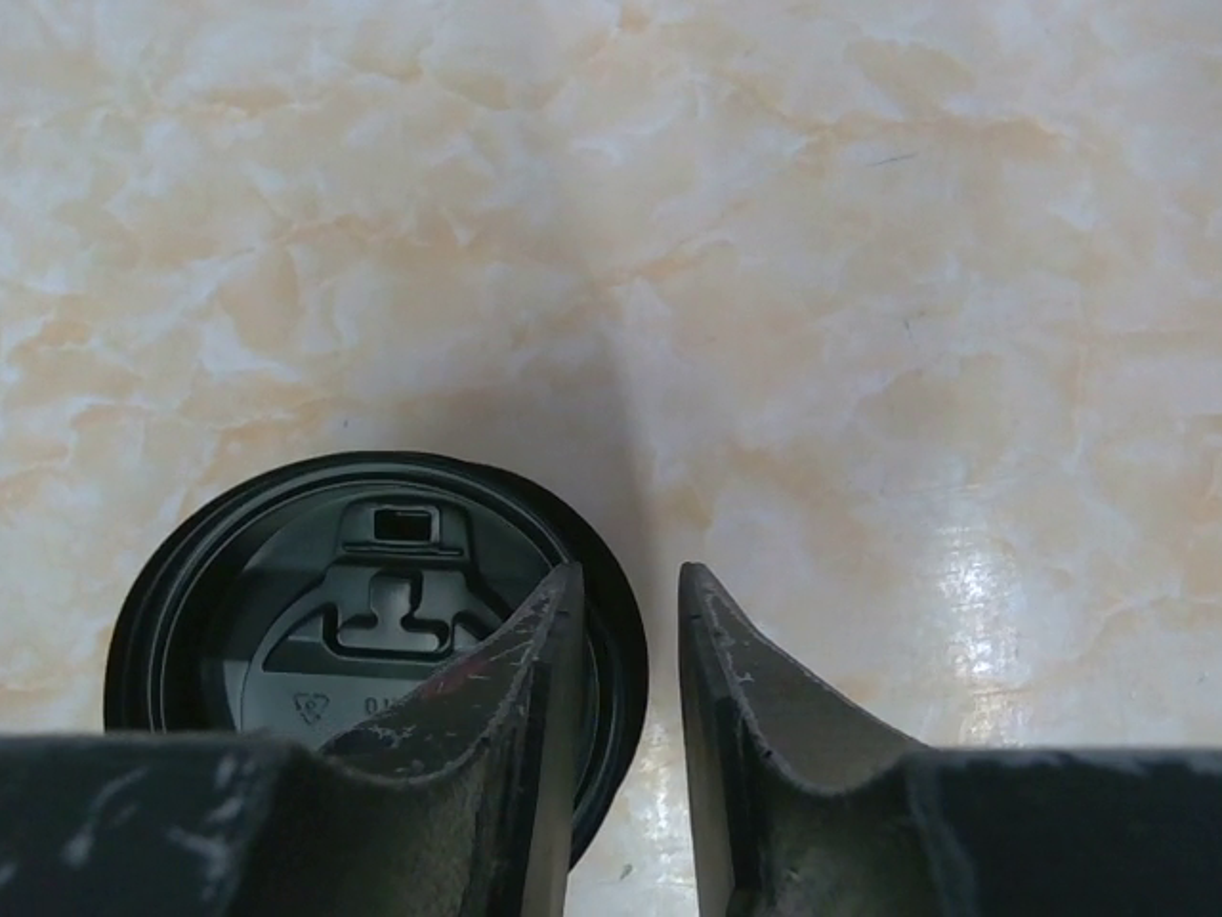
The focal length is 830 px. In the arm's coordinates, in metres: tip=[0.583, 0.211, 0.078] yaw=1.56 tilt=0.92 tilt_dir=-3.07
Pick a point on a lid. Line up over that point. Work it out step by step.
Lid: pixel (321, 593)
Spot straight below the gripper: (658, 558)
Offset right in the image ≈ -0.063 m
Offset up in the image ≈ -0.005 m
Image right, in the arm's axes = (cos(yaw), sin(yaw)) = (cos(1.56), sin(1.56)) = (0.011, 1.000)
Image up, in the arm's axes = (-sin(yaw), cos(yaw)) = (-1.000, 0.011)
Move = offset right · image right + offset up · image up = -0.063 · (0.011, 1.000) + (-0.005) · (-1.000, 0.011) = (0.004, -0.063) m
Goal = tip + move = (0.583, 0.211) + (0.004, -0.063) = (0.587, 0.148) m
Distance to move = √(0.004² + (-0.063)²) = 0.063 m
Lined up before moving (within 0.02 m)? 0.063 ≥ 0.02, so no
